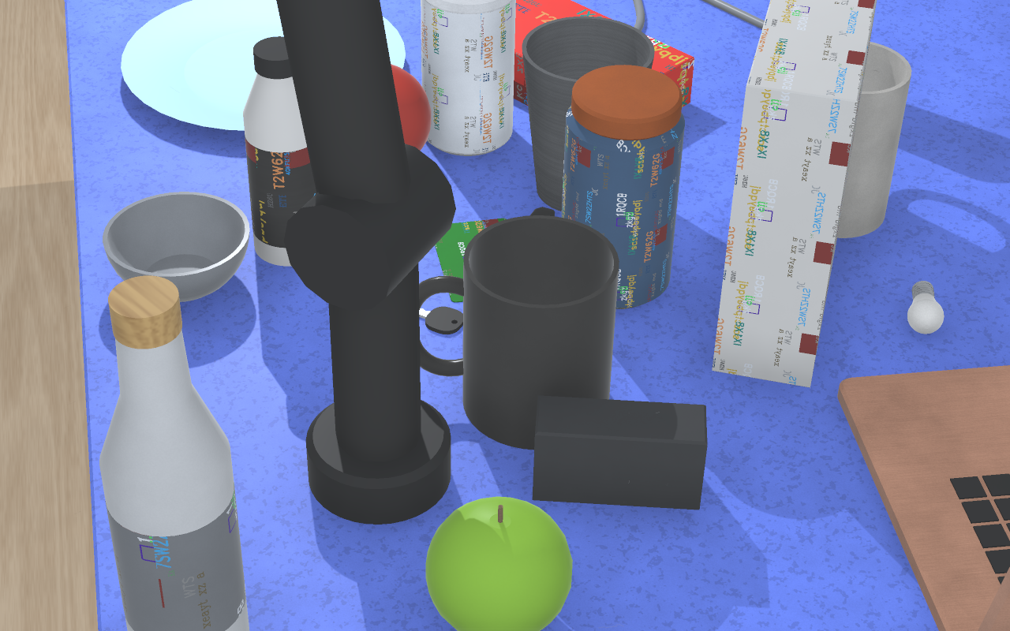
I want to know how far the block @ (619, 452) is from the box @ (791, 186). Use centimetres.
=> ~17.9 cm.
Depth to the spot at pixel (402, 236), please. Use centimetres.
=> ~86.7 cm.
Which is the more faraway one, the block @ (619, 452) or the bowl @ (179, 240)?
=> The bowl.
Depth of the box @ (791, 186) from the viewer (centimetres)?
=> ~99.2 cm.
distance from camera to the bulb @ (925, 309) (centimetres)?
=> ~110.6 cm.
